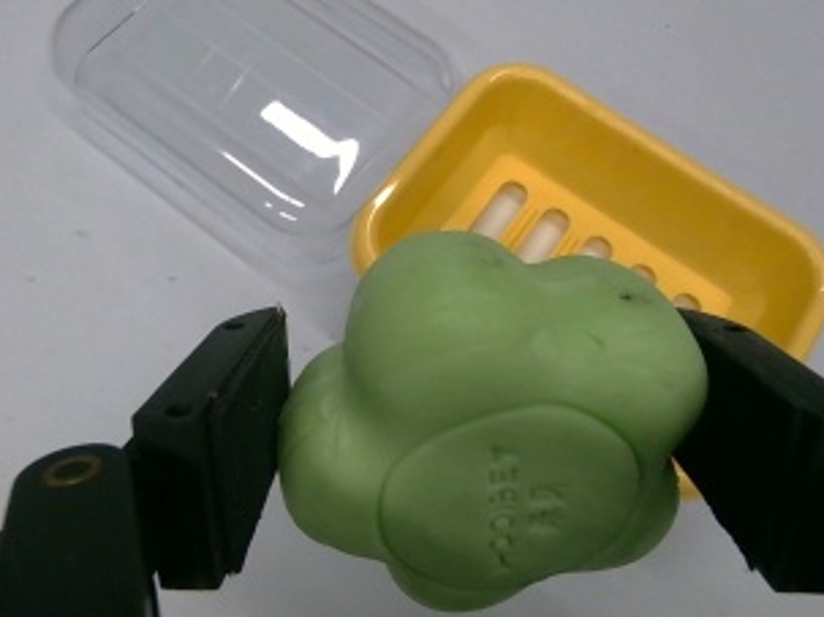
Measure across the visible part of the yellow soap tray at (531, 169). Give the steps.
True size ≈ 12.6 cm
Opposite edges: (404, 160), (817, 242)
Size in pixels = √((817 - 404)² + (242 - 160)²) = 421 px
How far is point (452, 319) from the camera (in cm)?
6.9
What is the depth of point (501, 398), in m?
0.071
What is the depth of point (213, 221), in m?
0.208
